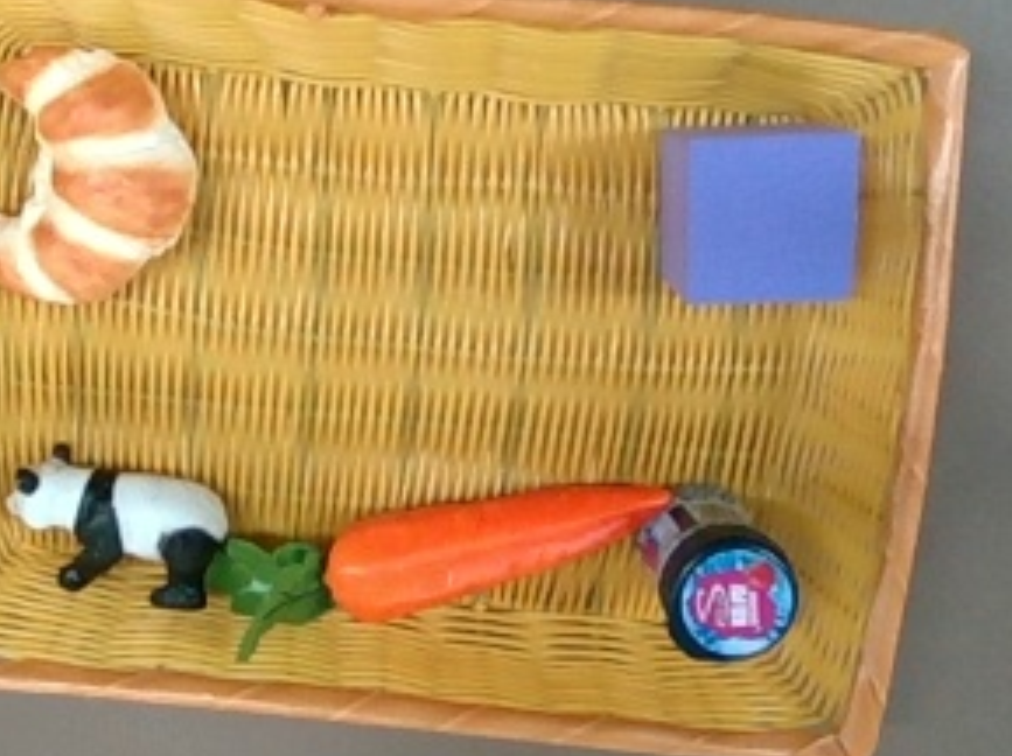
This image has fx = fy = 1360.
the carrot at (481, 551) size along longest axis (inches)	5.7
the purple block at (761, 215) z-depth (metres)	0.483
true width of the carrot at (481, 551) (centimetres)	3.5
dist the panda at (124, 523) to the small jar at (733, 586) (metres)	0.238
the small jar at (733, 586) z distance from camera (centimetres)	49.1
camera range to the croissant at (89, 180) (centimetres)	50.0
